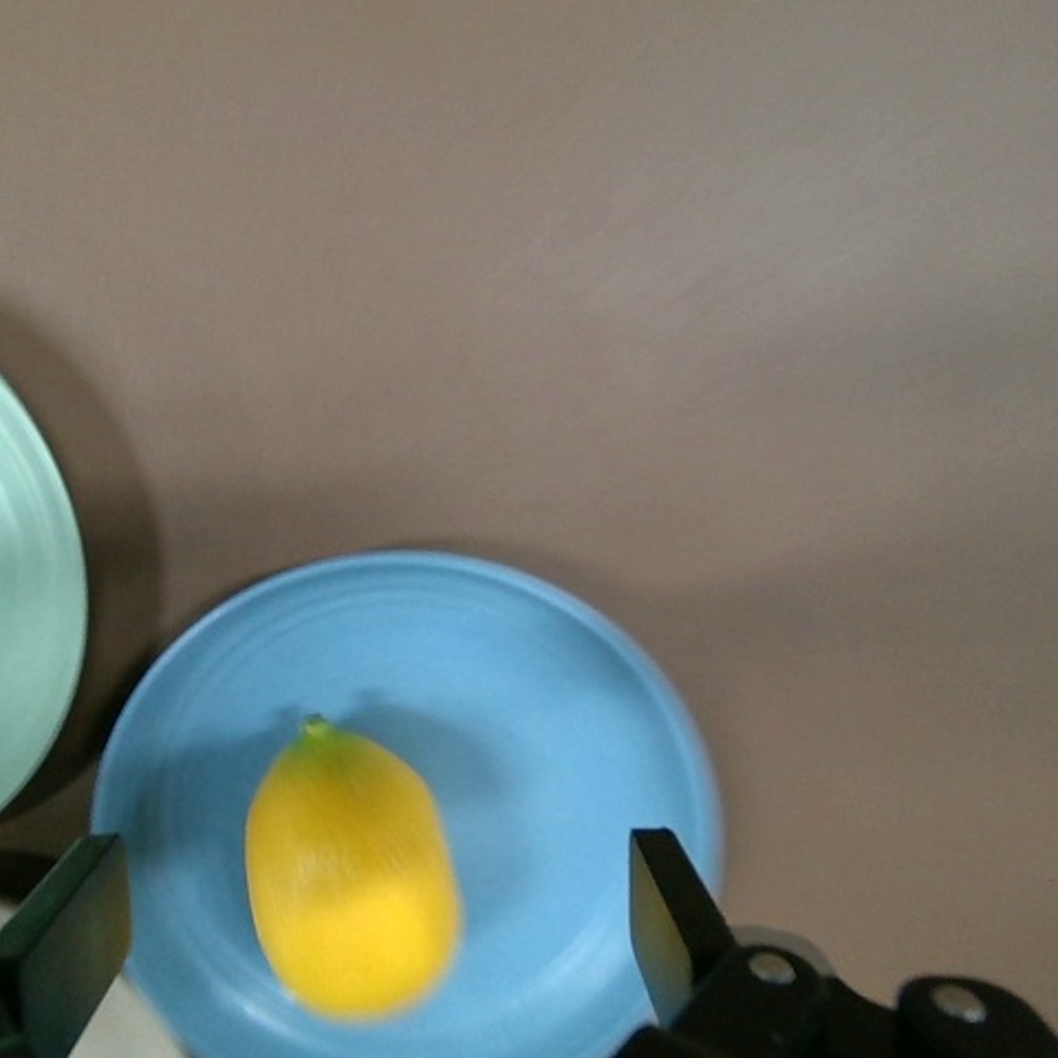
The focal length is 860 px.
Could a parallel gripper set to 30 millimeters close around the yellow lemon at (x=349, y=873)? Nope
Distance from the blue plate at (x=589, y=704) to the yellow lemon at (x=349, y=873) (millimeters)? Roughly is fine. 97 millimeters
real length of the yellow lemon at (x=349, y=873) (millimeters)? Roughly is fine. 86 millimeters
